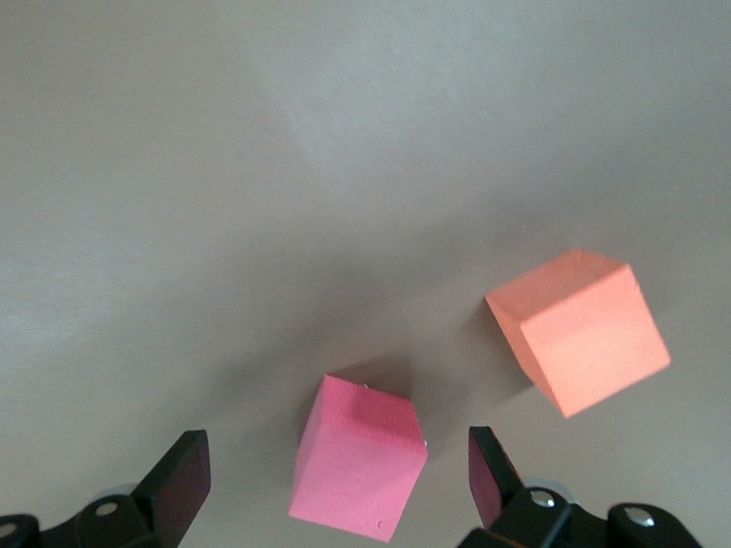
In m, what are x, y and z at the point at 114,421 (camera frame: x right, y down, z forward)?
(-0.163, 0.094, 0.283)

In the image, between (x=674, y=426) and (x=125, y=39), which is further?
(x=674, y=426)

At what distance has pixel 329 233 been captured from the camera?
0.862 ft

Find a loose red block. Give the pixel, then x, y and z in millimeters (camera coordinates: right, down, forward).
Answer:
(356,473), at (-6, 106, 237)

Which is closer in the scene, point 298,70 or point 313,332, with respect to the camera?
point 298,70

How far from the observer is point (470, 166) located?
10.17 inches

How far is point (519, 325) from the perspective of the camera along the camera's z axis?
22.6 cm

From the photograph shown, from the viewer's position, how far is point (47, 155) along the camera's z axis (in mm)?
244

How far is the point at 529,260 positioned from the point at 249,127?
0.602 feet

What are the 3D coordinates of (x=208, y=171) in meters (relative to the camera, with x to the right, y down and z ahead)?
(-0.091, -0.059, 0.251)

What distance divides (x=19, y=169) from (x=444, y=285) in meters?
0.253

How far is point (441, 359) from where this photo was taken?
284mm

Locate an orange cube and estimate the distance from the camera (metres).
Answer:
(579, 331), 0.223 metres

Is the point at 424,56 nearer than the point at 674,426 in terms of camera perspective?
Yes

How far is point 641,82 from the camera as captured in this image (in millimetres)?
252

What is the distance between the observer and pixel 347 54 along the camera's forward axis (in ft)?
0.791

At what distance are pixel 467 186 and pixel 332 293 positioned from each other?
10.3cm

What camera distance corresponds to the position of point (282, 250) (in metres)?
0.263

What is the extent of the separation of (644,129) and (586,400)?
162 mm
